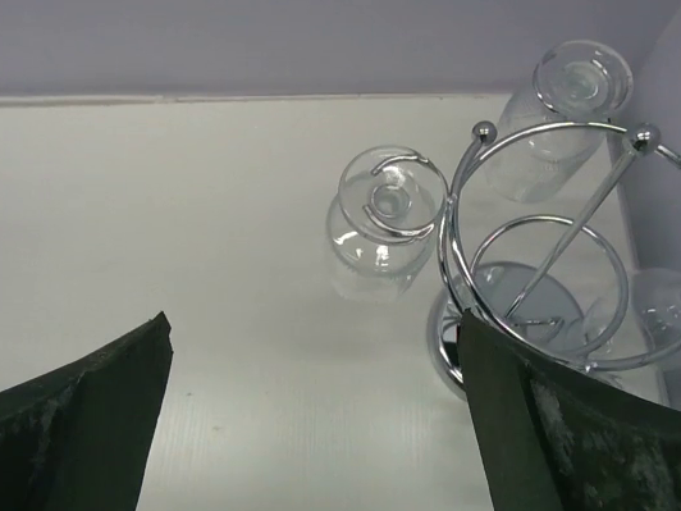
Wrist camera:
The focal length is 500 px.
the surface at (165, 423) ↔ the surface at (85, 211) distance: 0.26m.
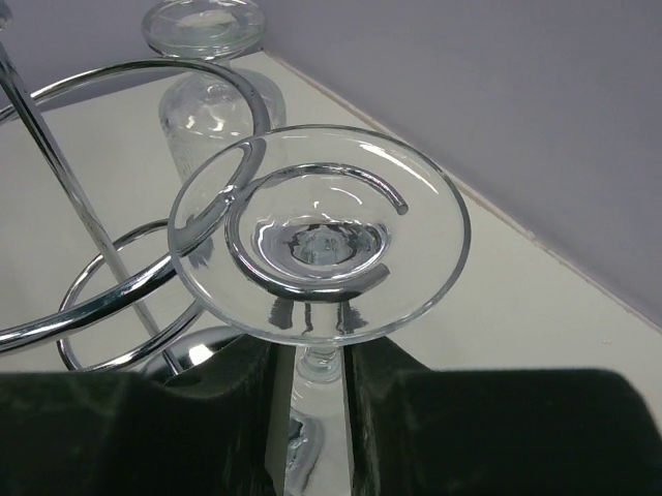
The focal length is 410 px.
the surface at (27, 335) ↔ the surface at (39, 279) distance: 0.37m.
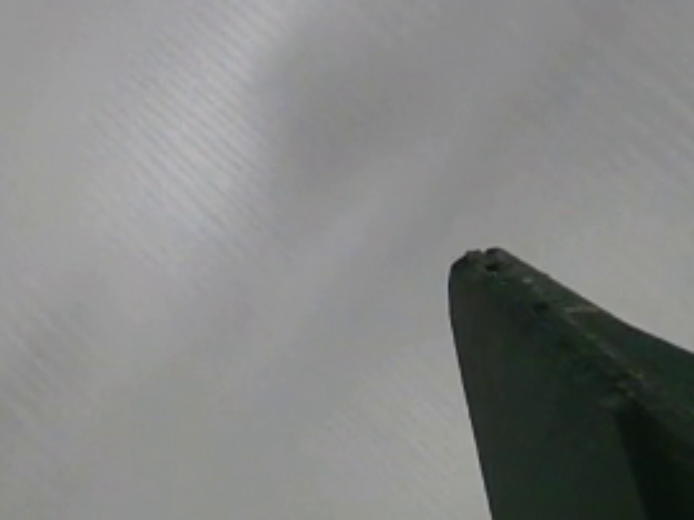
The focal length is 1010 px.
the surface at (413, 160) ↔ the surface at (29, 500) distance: 0.17m.
